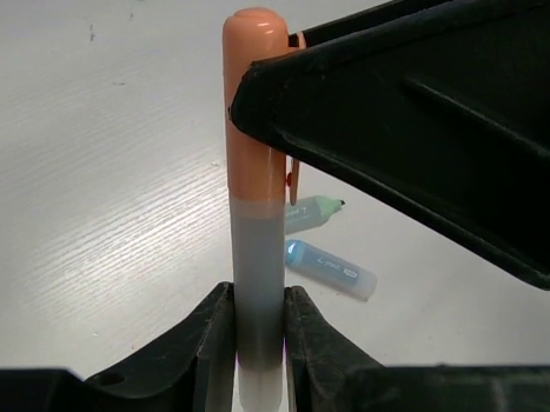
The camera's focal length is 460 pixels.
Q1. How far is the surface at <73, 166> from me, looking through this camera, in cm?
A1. 36.3 cm

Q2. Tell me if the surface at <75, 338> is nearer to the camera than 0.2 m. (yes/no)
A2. no

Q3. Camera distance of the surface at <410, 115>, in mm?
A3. 96 mm

